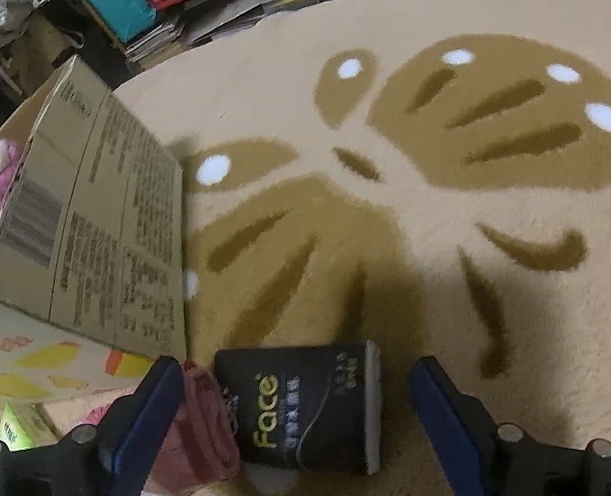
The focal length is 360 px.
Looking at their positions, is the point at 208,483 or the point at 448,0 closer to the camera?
the point at 208,483

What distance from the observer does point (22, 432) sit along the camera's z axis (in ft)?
0.480

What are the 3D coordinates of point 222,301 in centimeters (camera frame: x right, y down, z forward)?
(-4.1, 2.7, 17.3)

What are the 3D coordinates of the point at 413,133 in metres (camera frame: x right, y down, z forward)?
(0.059, -0.062, 0.181)

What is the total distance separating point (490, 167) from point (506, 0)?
0.777 ft

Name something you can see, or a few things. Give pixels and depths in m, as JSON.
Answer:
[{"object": "black tissue pack", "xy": [304, 406], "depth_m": 0.111}]

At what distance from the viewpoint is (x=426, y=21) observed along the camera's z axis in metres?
0.247

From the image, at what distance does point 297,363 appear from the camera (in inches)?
4.70

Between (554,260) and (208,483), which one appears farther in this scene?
(554,260)

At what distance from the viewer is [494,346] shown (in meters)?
0.117

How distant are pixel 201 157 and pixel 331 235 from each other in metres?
0.128

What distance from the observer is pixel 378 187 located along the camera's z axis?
172 mm

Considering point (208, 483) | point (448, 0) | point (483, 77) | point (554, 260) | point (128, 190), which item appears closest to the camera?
point (208, 483)

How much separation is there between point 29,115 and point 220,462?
216 millimetres

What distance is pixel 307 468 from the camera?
10.4 cm

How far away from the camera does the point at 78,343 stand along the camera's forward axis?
0.360ft

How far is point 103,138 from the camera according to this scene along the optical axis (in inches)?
5.90

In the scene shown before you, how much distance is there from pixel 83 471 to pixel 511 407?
13.1 centimetres
